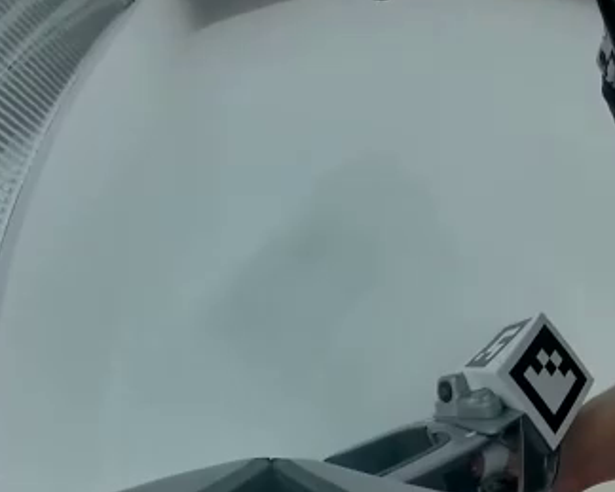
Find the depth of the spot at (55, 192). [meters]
0.534 m
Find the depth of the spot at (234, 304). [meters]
0.527 m
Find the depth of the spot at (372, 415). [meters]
0.448 m
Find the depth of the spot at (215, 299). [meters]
0.533 m
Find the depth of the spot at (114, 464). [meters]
0.415 m
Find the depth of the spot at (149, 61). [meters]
0.872 m
